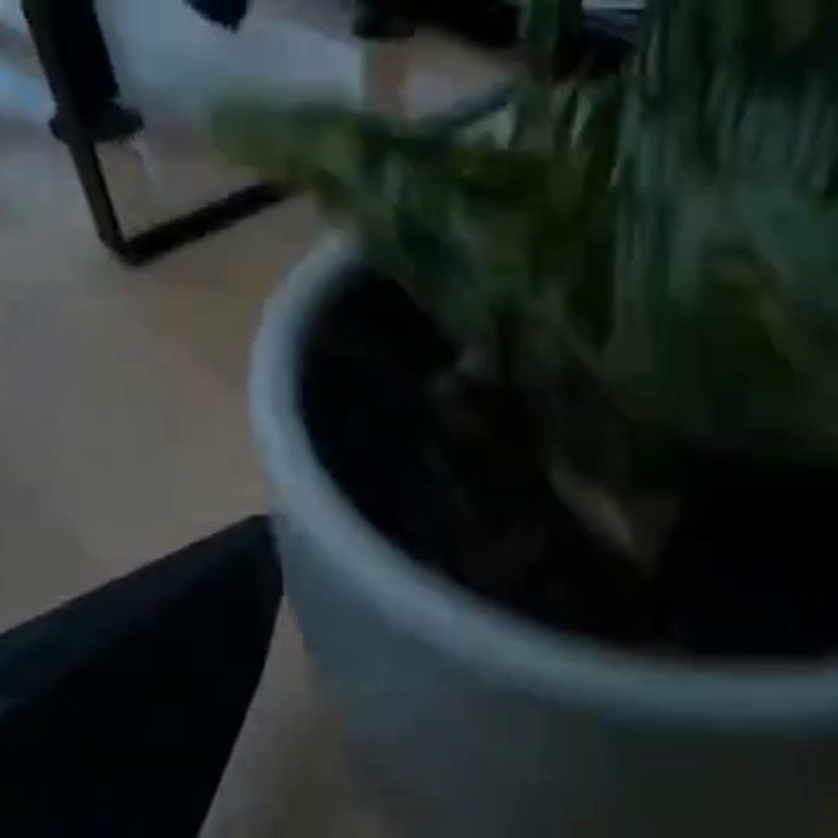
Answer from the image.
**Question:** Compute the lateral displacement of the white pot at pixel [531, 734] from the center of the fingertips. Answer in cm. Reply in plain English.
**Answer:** Probably 0.7 cm to the left.

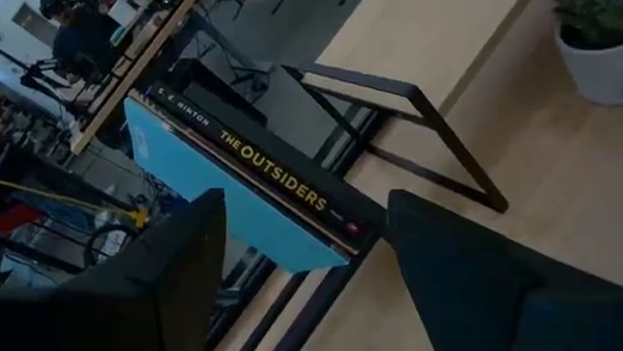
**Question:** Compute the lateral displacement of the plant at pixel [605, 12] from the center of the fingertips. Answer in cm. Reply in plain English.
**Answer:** Probably 26.5 cm to the right.

